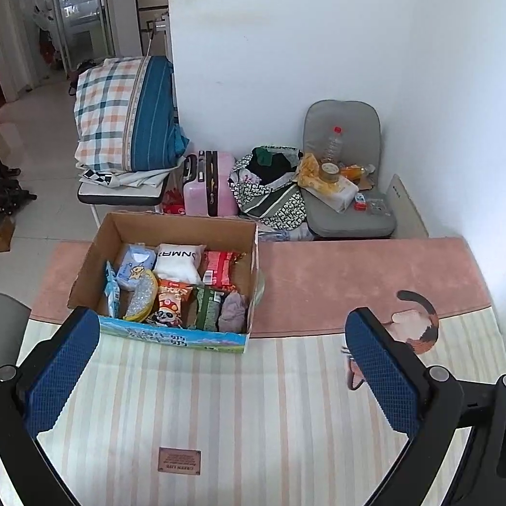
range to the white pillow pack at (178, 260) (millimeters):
632
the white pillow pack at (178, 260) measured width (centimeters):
9.4
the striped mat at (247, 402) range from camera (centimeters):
48.4
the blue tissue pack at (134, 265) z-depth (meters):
0.654
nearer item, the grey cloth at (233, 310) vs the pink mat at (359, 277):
grey cloth
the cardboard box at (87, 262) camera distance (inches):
22.8
